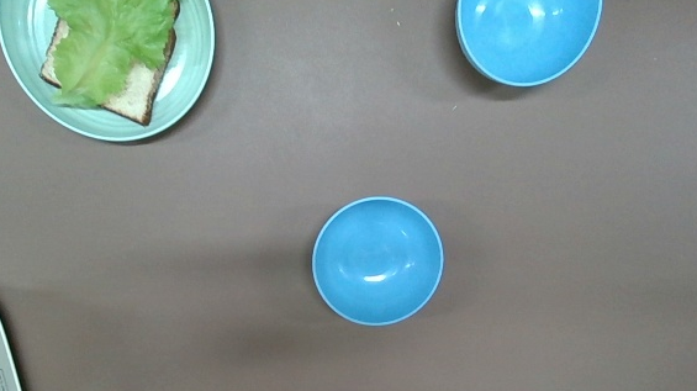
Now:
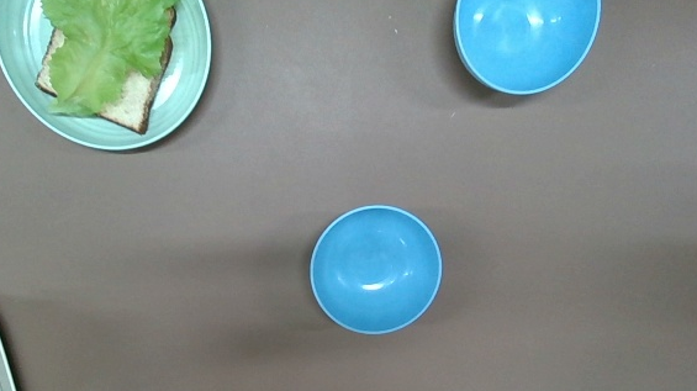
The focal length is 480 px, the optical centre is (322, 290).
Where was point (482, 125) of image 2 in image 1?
[484, 117]
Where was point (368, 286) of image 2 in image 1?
[370, 278]
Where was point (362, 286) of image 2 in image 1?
[363, 278]
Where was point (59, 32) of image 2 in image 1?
[64, 23]
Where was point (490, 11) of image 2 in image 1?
[492, 3]
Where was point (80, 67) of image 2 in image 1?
[84, 58]
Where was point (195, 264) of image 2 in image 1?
[198, 256]
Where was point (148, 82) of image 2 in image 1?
[152, 73]
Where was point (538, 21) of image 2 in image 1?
[540, 13]
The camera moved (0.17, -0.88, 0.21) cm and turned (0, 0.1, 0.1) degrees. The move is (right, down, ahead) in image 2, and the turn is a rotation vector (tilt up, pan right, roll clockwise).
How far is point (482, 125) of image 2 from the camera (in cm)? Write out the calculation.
Same point in image 1: (484, 117)
Lens distortion: small
Without the rotation = (484, 117) rotated by (0, -0.1, -0.1) degrees = (483, 117)
Disparity in y = 117 - 125 = -8 px, too small to triangulate
Estimated depth ≈ 49.9 cm
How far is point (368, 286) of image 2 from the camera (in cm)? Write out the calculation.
Same point in image 1: (370, 278)
Lens distortion: small
Without the rotation = (370, 278) rotated by (0, -0.1, -0.1) degrees = (369, 278)
Disparity in y = 278 - 286 = -8 px, too small to triangulate
Estimated depth ≈ 53.0 cm
